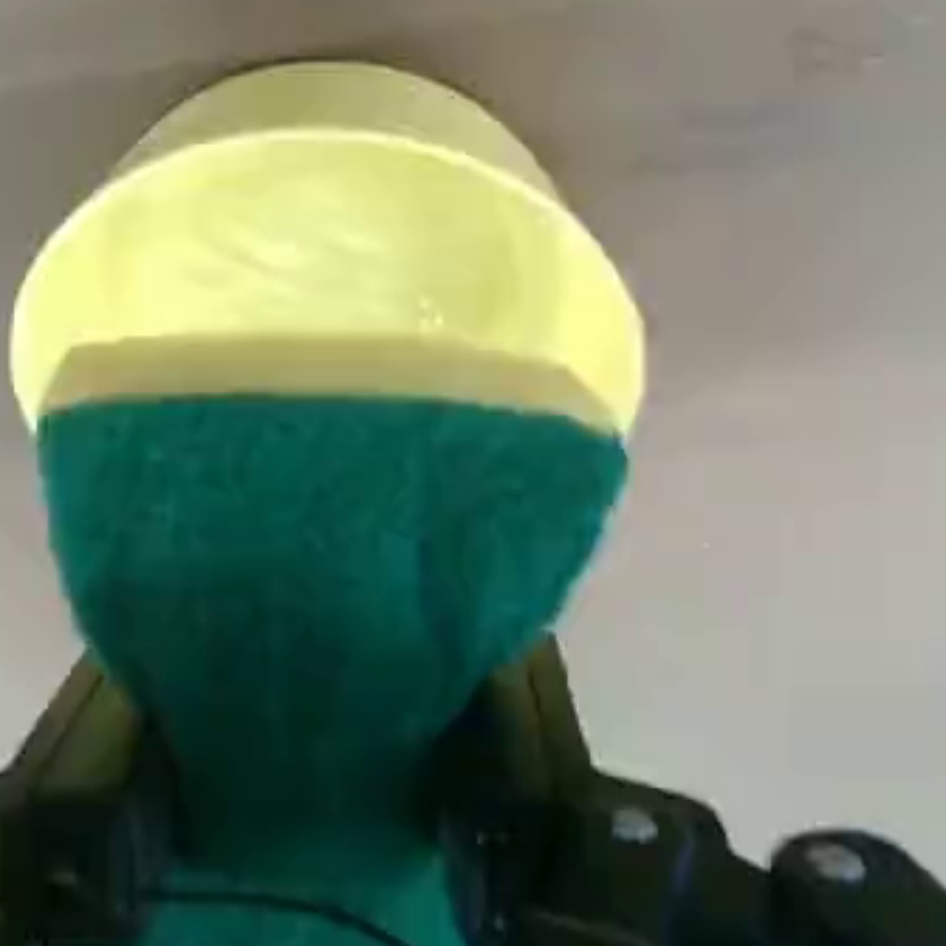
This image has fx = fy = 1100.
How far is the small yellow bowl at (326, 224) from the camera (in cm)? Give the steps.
Actual size: about 9.3 cm
Opposite edges: (47, 242), (600, 248)
Size in the image = sqrt((600 - 47)^2 + (248 - 242)^2) = 553 px
Depth = focal length * actual size / size in the image = 1100 * 9.3 / 553 = 18.5 cm
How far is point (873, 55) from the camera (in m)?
0.21
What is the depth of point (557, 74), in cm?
21.3
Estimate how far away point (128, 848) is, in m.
0.11
